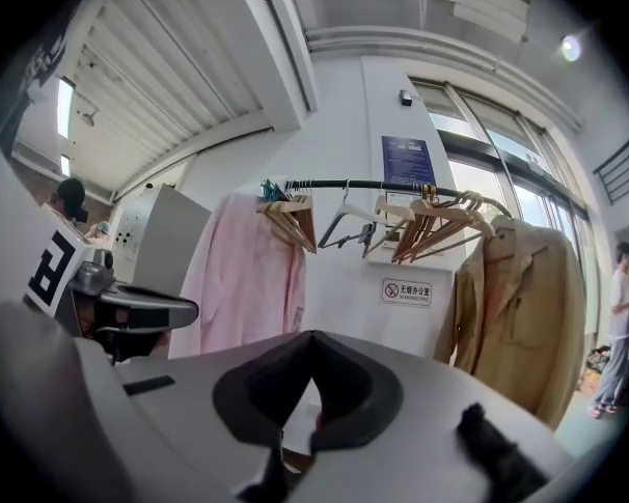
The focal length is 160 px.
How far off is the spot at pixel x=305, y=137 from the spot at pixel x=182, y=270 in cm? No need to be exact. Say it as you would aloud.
one hundred twenty-five centimetres

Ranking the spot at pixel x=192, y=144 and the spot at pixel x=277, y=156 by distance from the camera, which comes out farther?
the spot at pixel x=192, y=144

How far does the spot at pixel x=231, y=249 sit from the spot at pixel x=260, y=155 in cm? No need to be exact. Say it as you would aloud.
one hundred sixteen centimetres

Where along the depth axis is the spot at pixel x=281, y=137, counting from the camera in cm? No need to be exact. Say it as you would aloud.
one hundred thirteen centimetres

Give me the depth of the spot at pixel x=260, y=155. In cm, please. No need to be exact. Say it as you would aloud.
one hundred thirteen centimetres

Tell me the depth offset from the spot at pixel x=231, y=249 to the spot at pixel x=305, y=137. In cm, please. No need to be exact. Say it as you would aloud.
seventy-five centimetres

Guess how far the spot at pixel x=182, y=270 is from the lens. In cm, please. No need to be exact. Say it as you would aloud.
seventy-four centimetres

